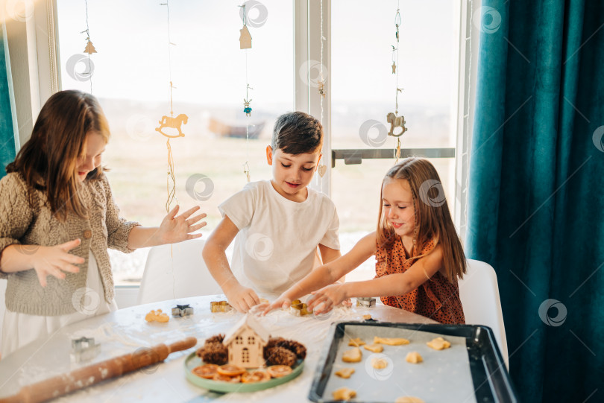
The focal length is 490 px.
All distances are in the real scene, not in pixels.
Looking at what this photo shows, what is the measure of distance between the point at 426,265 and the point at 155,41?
142cm

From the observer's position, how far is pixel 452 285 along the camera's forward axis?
1.61 m

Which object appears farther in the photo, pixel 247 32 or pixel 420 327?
pixel 247 32

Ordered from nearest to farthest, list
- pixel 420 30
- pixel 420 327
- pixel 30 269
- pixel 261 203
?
pixel 420 327 → pixel 30 269 → pixel 261 203 → pixel 420 30

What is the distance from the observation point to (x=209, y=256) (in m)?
1.65

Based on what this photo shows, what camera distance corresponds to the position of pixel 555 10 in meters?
1.87

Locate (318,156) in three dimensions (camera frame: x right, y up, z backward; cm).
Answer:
(6, 17, -180)

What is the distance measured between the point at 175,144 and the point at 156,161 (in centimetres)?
11

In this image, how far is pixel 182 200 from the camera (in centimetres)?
219

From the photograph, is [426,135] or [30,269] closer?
[30,269]

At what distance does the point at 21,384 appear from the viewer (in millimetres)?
925

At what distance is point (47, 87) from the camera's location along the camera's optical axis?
2.05 metres

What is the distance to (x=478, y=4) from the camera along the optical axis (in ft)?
6.86

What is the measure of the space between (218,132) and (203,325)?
3.54 feet

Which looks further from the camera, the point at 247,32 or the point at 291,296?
the point at 247,32

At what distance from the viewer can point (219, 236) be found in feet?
5.56

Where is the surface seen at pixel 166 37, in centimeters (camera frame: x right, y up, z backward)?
(-56, 68, -205)

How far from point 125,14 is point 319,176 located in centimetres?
105

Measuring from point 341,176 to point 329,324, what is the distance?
1.05 meters

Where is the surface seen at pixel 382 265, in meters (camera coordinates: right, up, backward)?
(0.28, -0.22, -1.72)

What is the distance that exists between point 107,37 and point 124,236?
0.95 m

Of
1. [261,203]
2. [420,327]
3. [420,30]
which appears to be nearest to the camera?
[420,327]

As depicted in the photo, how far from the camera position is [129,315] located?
1319 millimetres
